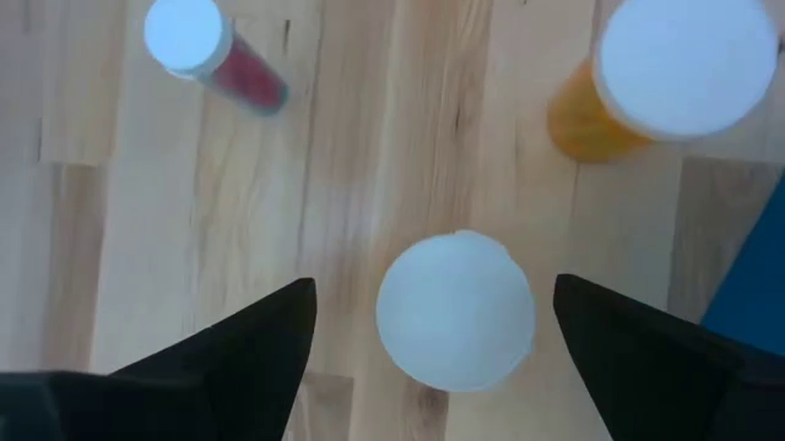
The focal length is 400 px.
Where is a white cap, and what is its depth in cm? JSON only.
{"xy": [455, 312], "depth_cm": 11.1}
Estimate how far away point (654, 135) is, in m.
0.111
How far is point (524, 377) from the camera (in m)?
0.177
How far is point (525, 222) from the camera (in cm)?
17.7
